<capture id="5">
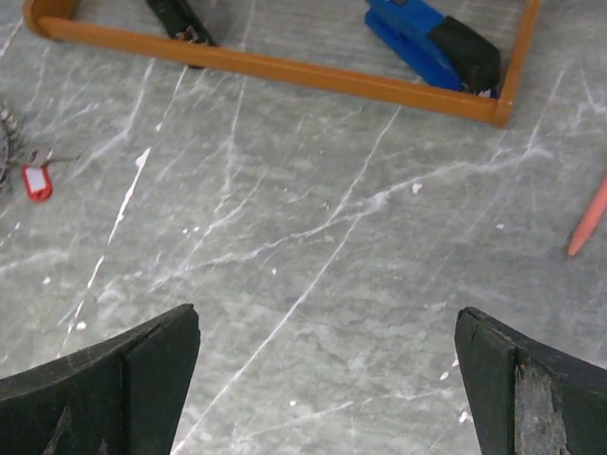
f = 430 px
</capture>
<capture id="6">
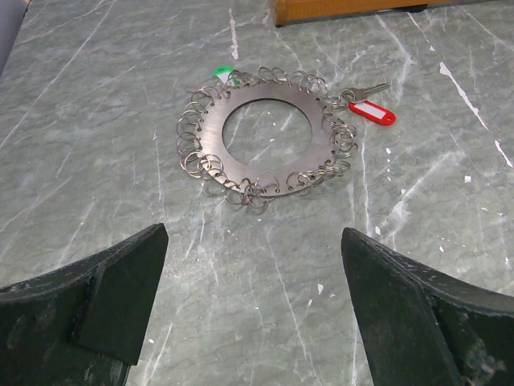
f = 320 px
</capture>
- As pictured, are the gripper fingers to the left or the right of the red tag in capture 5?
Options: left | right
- right
